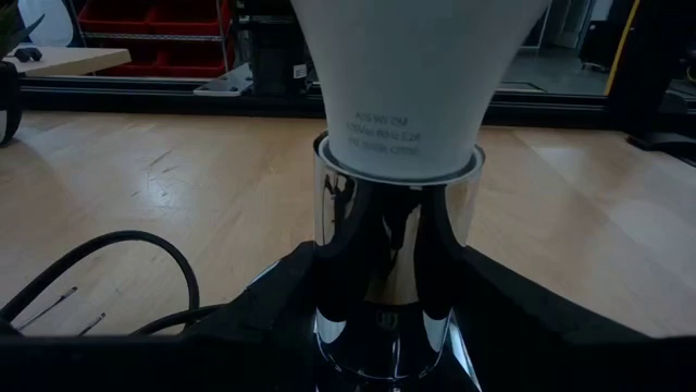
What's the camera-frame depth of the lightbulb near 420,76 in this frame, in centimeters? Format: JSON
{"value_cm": 6.4}
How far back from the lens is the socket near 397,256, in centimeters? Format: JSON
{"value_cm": 8.2}
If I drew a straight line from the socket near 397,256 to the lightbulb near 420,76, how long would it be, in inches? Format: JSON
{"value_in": 1.6}
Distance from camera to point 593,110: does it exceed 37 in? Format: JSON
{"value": false}
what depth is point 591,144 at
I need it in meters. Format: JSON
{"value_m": 0.358}
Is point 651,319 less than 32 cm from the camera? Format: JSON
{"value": true}
